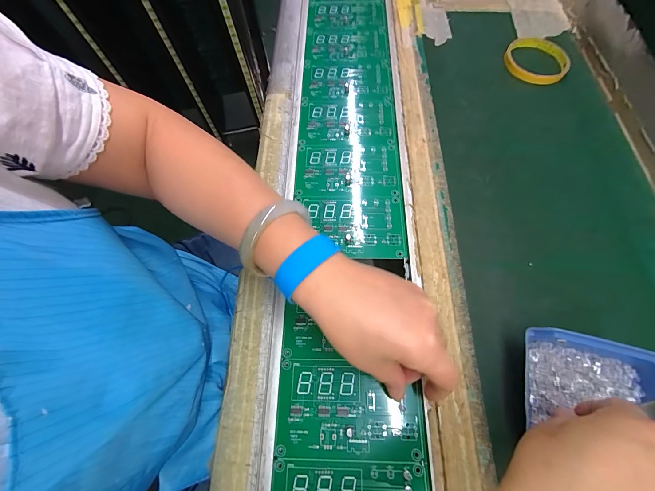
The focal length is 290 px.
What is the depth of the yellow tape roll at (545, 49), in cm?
40.3
